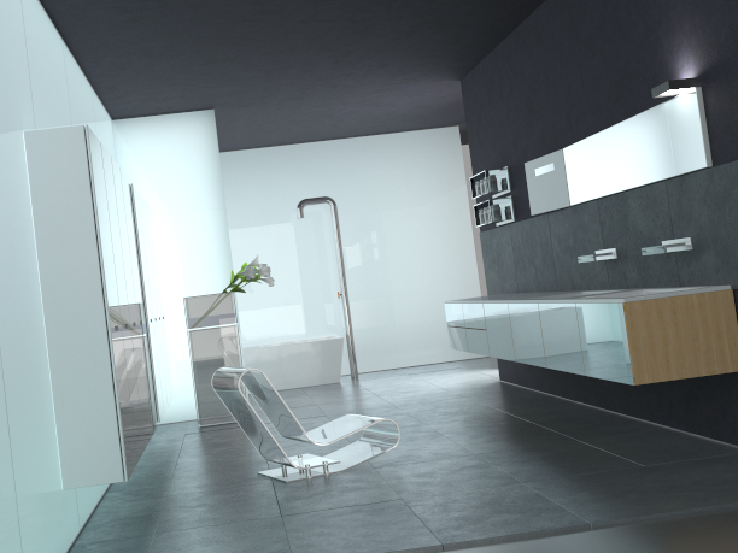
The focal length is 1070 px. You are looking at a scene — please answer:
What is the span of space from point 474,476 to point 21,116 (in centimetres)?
380

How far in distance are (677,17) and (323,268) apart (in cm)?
1022

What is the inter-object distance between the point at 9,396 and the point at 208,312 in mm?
7012

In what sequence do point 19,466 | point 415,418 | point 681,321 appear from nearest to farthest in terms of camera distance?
point 19,466, point 681,321, point 415,418

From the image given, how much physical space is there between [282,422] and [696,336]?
10.2ft

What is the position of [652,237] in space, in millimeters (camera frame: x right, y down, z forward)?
(2130, -294, 8200)

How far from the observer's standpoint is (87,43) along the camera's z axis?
30.3 feet

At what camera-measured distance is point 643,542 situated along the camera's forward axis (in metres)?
5.27

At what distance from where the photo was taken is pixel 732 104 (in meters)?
6.77

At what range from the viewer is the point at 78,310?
6.49 m

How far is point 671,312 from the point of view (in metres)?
7.02

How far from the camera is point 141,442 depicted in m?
7.67

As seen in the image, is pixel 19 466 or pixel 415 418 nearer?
pixel 19 466

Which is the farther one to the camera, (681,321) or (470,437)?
(470,437)

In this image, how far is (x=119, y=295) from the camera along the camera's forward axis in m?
7.32

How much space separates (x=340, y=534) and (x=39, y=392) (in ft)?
6.21

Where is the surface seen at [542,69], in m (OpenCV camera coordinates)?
(1.65, -1.99, 10.30)

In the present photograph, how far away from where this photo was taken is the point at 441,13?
9.91m

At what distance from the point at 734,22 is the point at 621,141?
6.49 feet

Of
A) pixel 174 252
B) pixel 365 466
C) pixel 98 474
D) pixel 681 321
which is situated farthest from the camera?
pixel 174 252

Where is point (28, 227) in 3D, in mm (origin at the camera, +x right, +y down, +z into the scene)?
(-2038, -295, 6276)

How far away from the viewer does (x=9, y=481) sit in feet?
16.4

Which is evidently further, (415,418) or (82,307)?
(415,418)
